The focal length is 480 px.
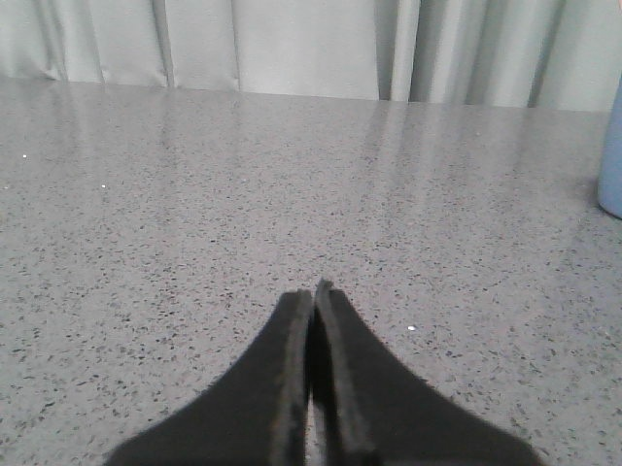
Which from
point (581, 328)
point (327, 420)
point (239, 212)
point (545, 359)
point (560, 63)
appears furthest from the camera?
point (560, 63)

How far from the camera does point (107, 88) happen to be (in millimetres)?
626

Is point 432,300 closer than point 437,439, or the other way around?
point 437,439

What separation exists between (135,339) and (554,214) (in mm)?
303

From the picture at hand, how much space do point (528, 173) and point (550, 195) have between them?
0.163ft

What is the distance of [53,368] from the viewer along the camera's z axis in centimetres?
19.5

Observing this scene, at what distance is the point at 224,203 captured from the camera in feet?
1.12

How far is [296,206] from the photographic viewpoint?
0.34 meters

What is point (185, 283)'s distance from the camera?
25.2cm

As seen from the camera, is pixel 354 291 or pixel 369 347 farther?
pixel 354 291

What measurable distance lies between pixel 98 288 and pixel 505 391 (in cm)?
19.7

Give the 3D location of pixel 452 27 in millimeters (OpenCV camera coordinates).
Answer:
(189, -248, 646)

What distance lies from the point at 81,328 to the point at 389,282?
0.15 m

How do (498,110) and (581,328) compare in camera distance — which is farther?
(498,110)

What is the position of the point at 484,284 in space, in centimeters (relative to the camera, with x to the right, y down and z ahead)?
(9.7, 4.1, 26.8)

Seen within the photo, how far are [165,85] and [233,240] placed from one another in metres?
0.43

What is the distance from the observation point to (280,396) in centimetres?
7.1

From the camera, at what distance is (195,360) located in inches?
8.00

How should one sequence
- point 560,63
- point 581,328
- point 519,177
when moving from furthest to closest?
point 560,63 → point 519,177 → point 581,328

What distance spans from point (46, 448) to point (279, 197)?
224 mm

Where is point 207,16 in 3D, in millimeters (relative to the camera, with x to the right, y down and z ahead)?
(-132, -248, 608)

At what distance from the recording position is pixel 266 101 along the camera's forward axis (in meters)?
0.62

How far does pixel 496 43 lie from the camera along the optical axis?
0.67 m
